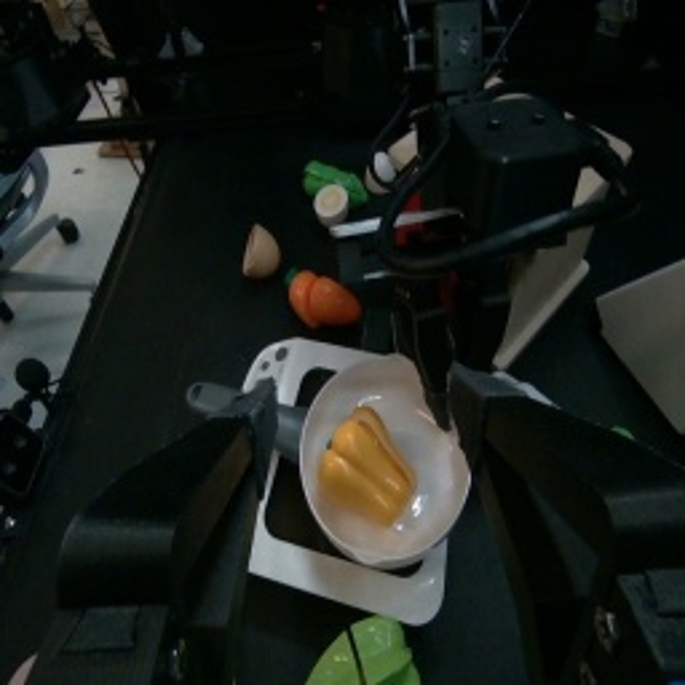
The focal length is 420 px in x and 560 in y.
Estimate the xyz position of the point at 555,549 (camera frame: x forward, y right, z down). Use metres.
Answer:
(0.107, 0.054, 0.040)

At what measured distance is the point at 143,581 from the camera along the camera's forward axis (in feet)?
0.227

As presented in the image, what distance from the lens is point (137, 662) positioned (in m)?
0.064

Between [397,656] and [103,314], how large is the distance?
40.1cm

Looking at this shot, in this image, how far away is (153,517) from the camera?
73 mm

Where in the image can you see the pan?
[383,461]

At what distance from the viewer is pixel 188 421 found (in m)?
0.383

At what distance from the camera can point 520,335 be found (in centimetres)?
39.1

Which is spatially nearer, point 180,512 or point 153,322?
point 180,512

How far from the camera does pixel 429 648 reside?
0.919ft

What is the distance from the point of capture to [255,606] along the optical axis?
298 millimetres

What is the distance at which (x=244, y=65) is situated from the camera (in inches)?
28.32

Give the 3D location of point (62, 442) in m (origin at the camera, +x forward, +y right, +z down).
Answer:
(0.378, -0.256, 0.070)

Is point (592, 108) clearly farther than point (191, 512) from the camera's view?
Yes

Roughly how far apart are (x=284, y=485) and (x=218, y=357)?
0.149 m

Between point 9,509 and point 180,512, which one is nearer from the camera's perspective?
point 180,512

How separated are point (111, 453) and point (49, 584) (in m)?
0.086

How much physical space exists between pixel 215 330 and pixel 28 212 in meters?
1.294
